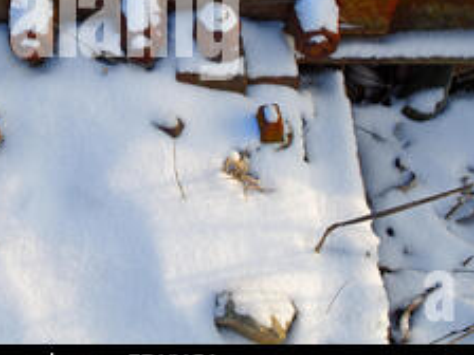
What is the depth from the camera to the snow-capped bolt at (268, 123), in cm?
87.0
